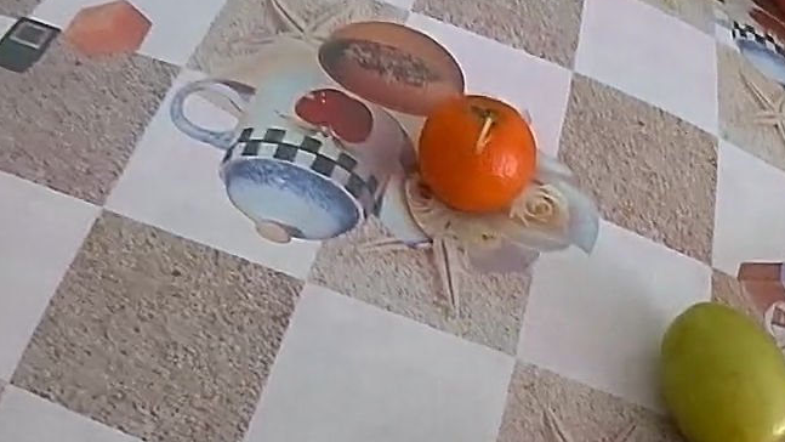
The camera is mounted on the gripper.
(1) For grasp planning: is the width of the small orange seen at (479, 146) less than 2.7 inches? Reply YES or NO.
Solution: YES
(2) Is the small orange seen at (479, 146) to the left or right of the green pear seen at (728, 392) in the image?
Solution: Left
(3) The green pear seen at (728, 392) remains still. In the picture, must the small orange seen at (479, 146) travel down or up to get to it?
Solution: Down
